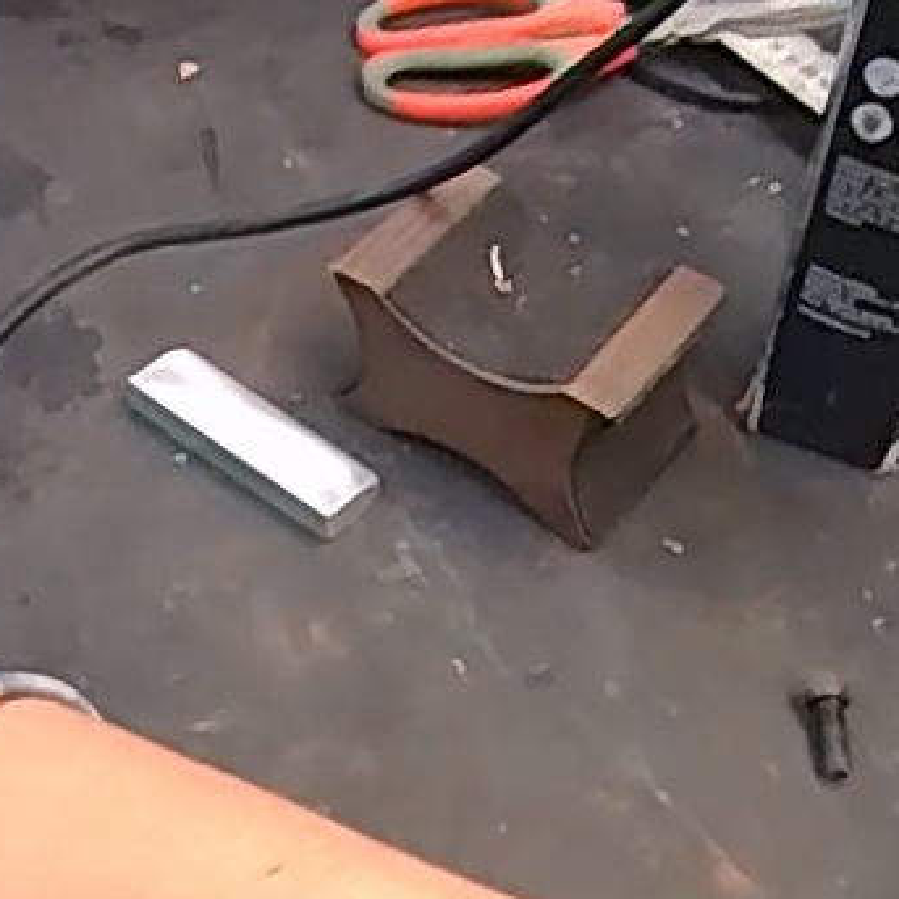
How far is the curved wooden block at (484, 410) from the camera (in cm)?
44.9
